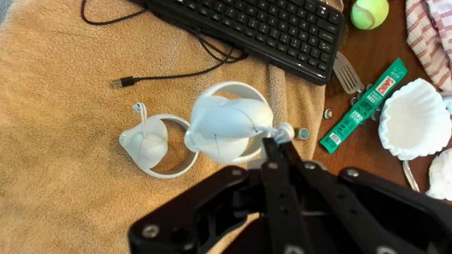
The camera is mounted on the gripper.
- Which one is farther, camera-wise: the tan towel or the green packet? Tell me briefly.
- My answer is the green packet.
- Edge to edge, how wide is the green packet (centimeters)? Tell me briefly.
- That'd be about 3.5cm.
